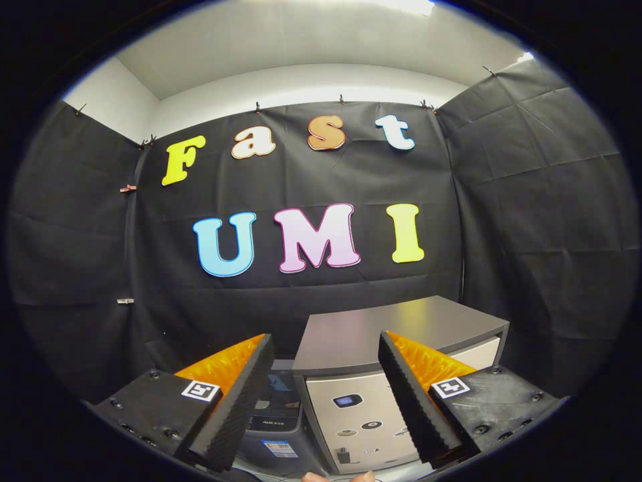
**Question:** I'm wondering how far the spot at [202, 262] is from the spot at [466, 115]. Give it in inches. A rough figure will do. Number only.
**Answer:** 62

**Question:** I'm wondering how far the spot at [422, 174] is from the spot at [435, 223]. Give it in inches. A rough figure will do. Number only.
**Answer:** 11

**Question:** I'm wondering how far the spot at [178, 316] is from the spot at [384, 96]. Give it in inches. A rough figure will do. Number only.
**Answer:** 75

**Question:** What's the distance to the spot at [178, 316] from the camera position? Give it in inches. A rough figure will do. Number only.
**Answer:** 36

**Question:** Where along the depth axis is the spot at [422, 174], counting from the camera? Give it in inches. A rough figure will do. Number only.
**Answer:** 38

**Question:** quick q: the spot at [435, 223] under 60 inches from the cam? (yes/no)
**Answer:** yes

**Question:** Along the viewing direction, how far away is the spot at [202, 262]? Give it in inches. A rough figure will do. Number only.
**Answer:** 37

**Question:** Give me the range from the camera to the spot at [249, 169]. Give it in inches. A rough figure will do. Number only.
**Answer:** 39

